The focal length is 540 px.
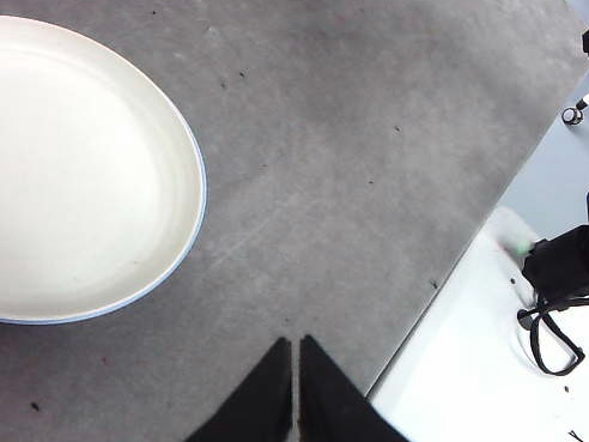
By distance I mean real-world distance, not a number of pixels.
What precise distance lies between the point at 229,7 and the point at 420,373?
1.172 ft

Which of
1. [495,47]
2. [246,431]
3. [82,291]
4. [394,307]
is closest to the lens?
[246,431]

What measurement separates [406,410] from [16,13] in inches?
15.94

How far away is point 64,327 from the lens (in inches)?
12.62

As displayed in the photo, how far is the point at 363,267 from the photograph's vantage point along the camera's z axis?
44.6 cm

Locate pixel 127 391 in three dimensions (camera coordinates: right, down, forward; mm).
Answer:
(-99, 101, 323)

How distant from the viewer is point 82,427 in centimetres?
30.4

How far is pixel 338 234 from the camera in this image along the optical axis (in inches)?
17.66

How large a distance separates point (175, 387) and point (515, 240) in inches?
14.82

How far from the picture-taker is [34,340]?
12.18 inches

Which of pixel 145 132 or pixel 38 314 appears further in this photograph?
pixel 145 132

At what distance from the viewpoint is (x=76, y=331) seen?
12.70 inches

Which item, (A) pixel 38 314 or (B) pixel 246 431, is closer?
(B) pixel 246 431

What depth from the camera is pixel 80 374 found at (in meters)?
0.31

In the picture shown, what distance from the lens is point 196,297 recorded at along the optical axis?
368 mm

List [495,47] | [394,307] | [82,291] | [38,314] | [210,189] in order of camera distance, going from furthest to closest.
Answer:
[495,47] > [394,307] > [210,189] > [82,291] > [38,314]

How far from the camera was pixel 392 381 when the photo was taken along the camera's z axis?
0.41 metres

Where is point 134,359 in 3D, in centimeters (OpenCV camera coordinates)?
(-9.7, 8.5, 33.2)

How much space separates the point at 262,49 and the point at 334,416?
44.9 cm

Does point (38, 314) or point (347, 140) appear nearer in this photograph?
point (38, 314)

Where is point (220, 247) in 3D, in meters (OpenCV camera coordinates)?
(-0.053, 0.019, 0.392)

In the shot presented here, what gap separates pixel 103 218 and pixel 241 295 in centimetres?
10.7

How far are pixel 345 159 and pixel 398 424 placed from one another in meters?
0.23
